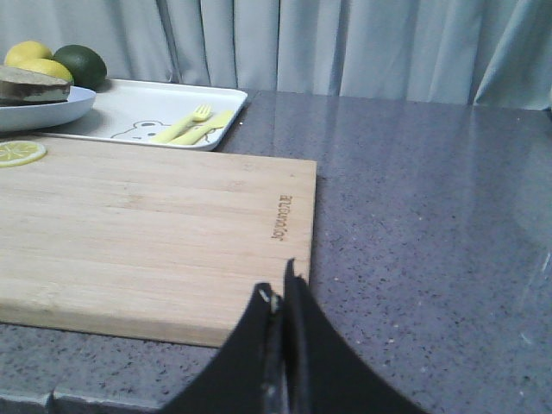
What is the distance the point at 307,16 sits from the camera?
0.693 meters

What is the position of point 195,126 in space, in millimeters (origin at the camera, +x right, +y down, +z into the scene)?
(-99, -90, 539)

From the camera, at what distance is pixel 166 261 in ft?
0.873

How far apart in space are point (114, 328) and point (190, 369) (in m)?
0.049

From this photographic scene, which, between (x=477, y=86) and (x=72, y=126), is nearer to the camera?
(x=72, y=126)

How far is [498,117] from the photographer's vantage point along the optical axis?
0.669 metres

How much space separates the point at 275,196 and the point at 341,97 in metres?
0.441

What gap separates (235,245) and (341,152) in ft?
0.833

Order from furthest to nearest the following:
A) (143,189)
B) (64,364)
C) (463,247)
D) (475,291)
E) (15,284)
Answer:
1. (143,189)
2. (463,247)
3. (475,291)
4. (15,284)
5. (64,364)

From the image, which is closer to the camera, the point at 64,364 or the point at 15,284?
the point at 64,364

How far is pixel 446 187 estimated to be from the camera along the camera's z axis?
0.426 m

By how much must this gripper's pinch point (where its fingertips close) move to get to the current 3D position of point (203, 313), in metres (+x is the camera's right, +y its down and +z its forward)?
(-0.040, 0.031, 0.112)

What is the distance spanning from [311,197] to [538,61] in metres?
0.548

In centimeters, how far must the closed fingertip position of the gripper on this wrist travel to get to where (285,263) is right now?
15.3

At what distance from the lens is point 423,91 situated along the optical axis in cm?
71.7

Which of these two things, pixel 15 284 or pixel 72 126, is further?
pixel 72 126

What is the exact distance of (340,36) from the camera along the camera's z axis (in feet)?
2.293

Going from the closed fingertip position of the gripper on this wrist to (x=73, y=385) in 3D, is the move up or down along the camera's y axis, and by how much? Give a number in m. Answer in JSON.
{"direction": "down", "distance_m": 0.058}

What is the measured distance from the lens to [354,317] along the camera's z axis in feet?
0.828

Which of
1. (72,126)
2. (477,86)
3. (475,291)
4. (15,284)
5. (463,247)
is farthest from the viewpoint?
(477,86)

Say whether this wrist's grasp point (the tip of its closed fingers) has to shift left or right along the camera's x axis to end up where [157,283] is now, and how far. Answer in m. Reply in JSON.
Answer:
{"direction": "left", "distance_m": 0.070}

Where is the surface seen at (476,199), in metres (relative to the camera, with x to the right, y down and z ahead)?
(0.193, 0.003, 0.406)

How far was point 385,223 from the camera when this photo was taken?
353 mm

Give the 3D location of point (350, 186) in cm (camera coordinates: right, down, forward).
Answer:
(7.5, -1.0, 41.5)

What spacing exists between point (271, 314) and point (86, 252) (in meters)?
0.214

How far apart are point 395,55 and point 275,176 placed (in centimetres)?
42.1

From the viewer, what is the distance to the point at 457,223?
1.182ft
